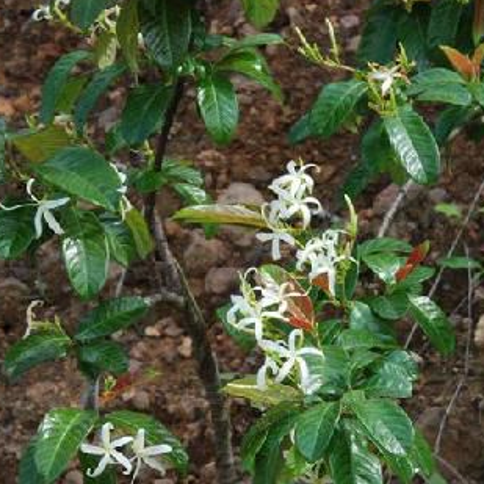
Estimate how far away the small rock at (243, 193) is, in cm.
312.1
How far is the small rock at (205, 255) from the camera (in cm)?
306.8
